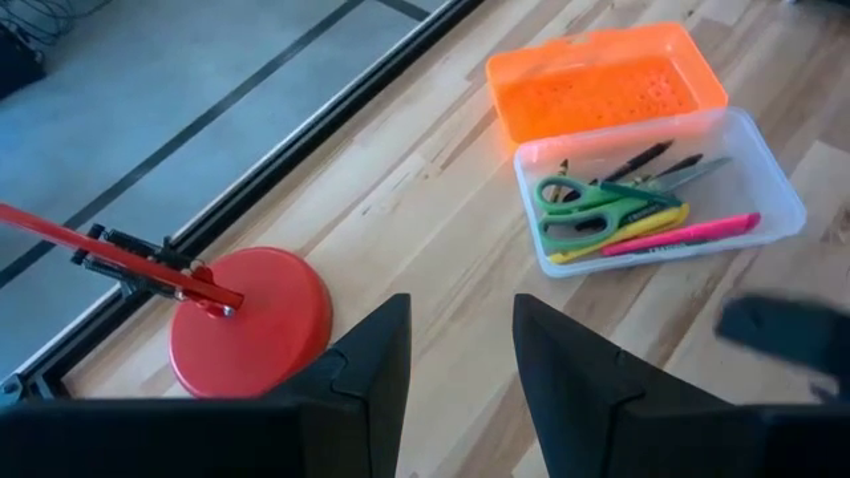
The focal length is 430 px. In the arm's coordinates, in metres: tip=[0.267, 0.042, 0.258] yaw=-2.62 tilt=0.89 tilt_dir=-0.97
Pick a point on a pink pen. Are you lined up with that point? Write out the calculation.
Pink pen: at (719, 230)
Spot straight below the gripper: (476, 438)
Offset right in the picture: about 0.221 m
Offset up in the picture: about 0.160 m
Picture right, in the arm's axes = (cos(yaw), sin(yaw)) = (cos(-2.62), sin(-2.62)) = (-0.867, -0.498)
Picture up, in the arm's axes = (-sin(yaw), cos(yaw)) = (0.498, -0.867)
Move = offset right * picture right + offset up * picture up = 0.221 * (-0.867, -0.498) + 0.160 * (0.498, -0.867) = (-0.112, -0.249) m
New position = tip + move = (0.267, 0.042) + (-0.112, -0.249) = (0.155, -0.207) m
Distance to move = sqrt((-0.112)^2 + (-0.249)^2) = 0.273 m
Lined up (within 0.02 m)? 0.273 >= 0.02, so no
